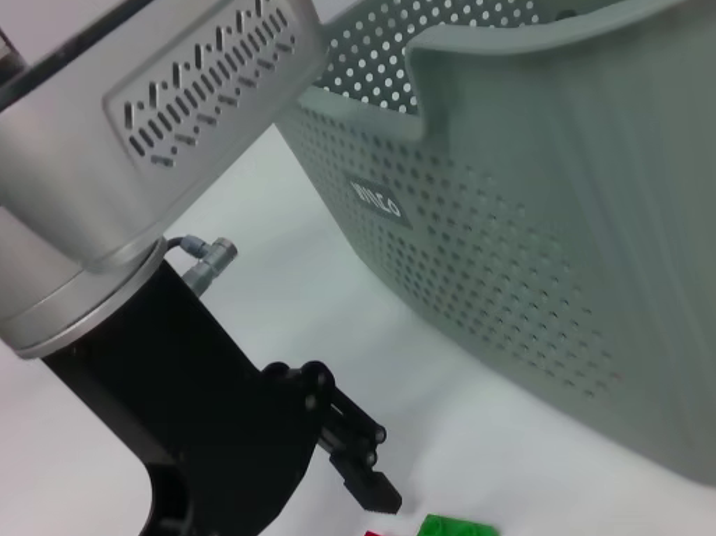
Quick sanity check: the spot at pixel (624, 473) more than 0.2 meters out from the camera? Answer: Yes.
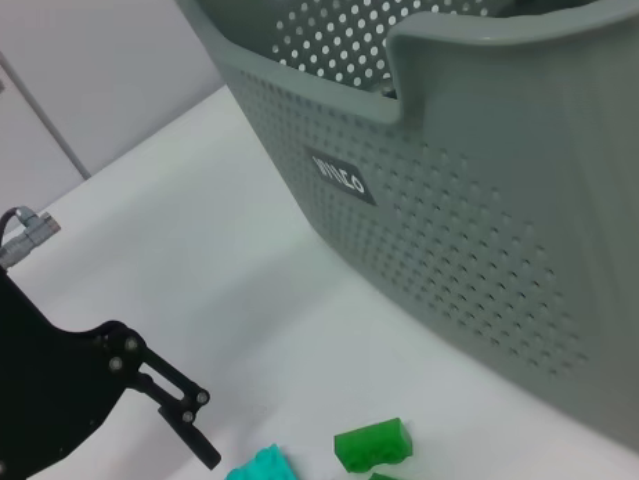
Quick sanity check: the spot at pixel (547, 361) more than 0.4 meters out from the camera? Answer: No.
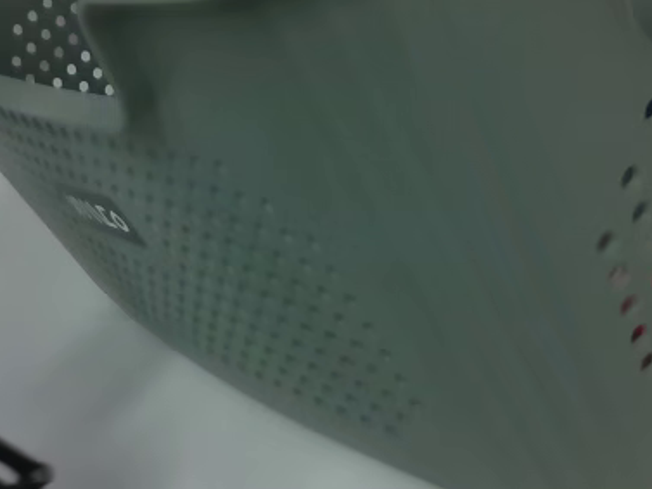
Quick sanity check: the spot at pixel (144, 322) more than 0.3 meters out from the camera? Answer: Yes.
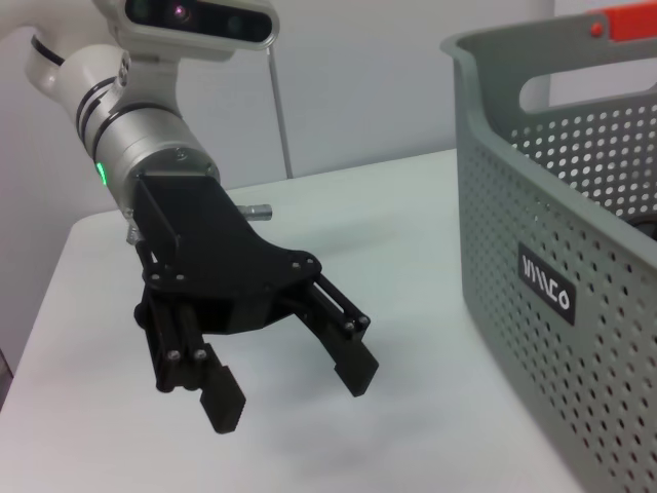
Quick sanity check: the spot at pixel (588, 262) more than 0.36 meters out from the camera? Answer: No.
